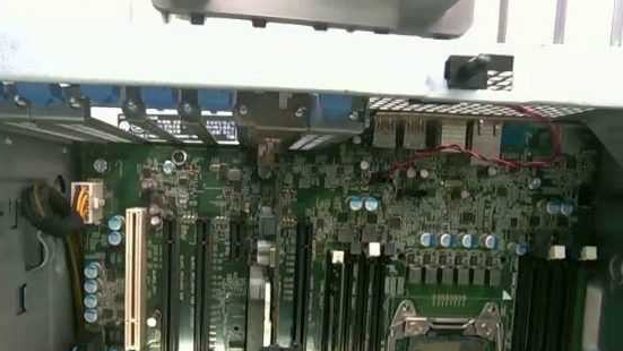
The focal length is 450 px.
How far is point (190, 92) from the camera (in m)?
0.159
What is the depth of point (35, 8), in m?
0.280
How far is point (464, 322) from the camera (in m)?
0.282
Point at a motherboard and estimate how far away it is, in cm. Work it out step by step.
Location: (368, 253)
Edge pixels: (85, 262), (516, 275)
Apparent span = √((516 − 85)² + (275 − 262)²) = 431 px
Actual span ≈ 27.3 cm
Depth = focal length × actual span / apparent span = 450 × 27.3 / 431 = 28.5 cm
